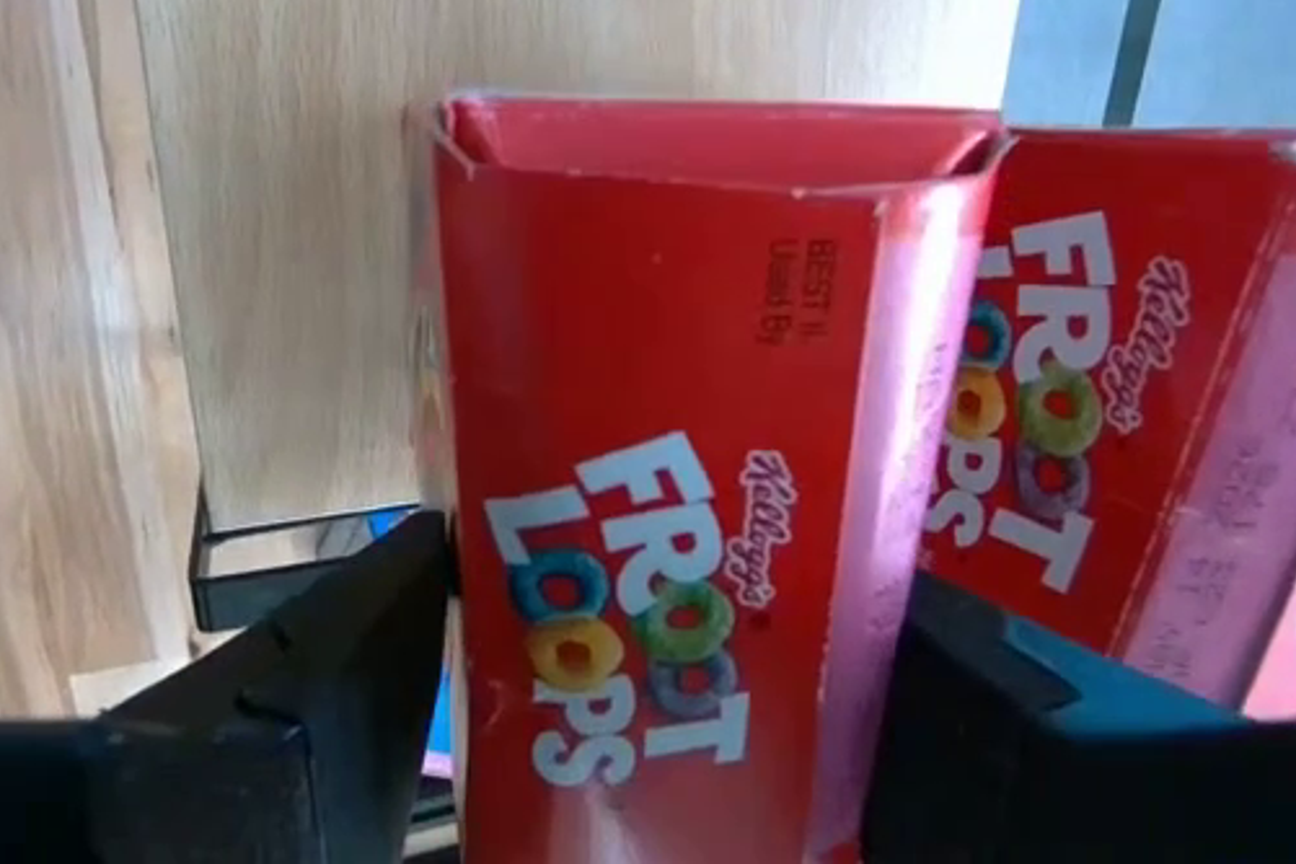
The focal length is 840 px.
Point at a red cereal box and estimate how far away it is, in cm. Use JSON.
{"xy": [702, 451], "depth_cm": 6.5}
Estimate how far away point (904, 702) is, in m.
0.073
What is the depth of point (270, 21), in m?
0.151
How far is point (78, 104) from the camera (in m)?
0.270
